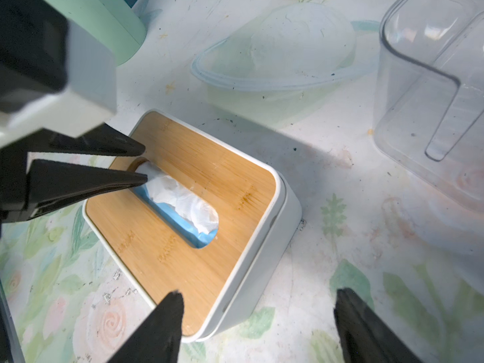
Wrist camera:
In the gripper's forward direction, the gap from the tips to the tissue box at x=259, y=267 measures 5.6 cm.
For the fingers to line up with the tissue box at x=259, y=267, the hand should shift 0.4 cm right.
